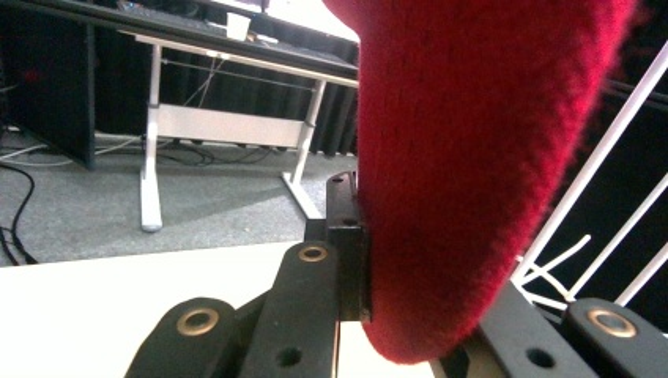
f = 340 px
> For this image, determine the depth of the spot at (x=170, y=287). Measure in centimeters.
I'd estimate 38.6 centimeters.
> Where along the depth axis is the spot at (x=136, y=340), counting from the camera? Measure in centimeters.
It's 32.1 centimeters away.
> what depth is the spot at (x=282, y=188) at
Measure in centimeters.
Around 188.1 centimeters.
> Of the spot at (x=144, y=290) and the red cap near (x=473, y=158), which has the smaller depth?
the red cap near (x=473, y=158)
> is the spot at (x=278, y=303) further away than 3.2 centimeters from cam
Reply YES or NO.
YES
